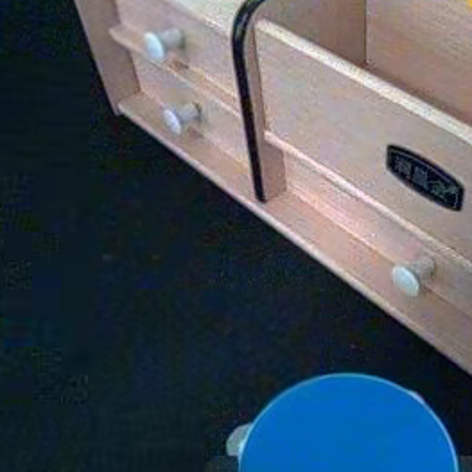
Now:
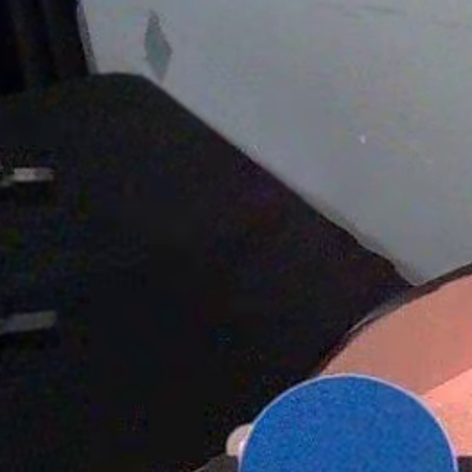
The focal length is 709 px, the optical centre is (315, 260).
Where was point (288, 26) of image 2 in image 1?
out of view
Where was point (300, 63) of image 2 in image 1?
out of view
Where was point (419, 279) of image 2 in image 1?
out of view
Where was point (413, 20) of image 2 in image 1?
out of view
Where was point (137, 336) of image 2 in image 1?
out of view
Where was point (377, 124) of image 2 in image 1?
out of view
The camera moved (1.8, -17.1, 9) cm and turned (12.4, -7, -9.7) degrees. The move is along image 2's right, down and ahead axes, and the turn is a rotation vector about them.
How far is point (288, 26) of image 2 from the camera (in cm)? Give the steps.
Same point in image 1: out of view, so can't triangulate
Estimated depth ≈ 51.2 cm
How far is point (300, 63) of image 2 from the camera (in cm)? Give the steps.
Same point in image 1: out of view, so can't triangulate
Estimated depth ≈ 51.7 cm
